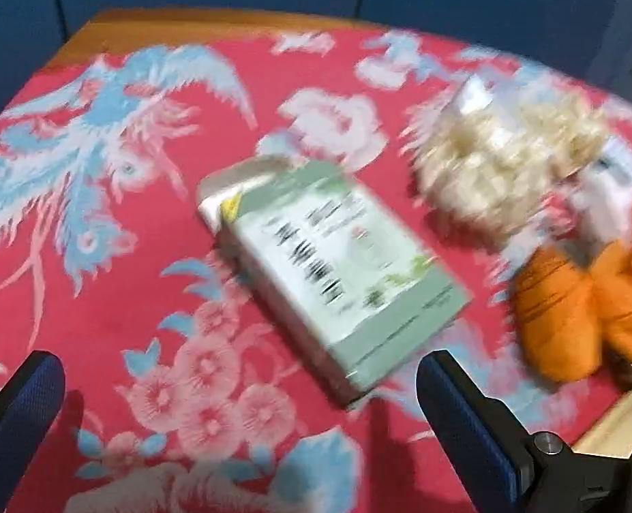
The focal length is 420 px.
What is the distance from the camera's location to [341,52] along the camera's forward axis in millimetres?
291

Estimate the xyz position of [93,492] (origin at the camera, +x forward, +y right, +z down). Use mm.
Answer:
(112, -71, 82)

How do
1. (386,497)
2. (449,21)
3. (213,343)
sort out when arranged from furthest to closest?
(449,21) → (213,343) → (386,497)

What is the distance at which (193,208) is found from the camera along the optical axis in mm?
186

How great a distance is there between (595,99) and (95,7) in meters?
0.548

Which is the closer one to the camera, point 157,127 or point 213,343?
point 213,343

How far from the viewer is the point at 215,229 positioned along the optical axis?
0.180 meters

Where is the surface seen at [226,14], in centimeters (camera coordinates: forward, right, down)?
(31.6, -7.1, -20.9)

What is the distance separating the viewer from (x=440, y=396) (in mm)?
102

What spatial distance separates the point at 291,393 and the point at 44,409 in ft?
0.277

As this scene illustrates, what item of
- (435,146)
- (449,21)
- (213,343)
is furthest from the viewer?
(449,21)

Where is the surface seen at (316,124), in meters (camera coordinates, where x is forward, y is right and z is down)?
(0.234, 0.002, -0.075)

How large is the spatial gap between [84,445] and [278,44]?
0.938ft

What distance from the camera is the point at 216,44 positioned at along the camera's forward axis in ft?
0.908

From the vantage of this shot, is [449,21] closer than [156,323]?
No

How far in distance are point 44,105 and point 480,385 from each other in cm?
28.8

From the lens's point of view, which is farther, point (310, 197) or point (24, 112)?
point (24, 112)

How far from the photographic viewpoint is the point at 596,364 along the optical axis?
0.472 feet

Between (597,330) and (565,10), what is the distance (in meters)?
0.804

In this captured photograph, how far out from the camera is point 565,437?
14.7 centimetres

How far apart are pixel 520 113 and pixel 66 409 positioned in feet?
0.935

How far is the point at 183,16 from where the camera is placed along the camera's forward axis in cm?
30.9

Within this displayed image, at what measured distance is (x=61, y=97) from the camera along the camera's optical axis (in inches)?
8.80
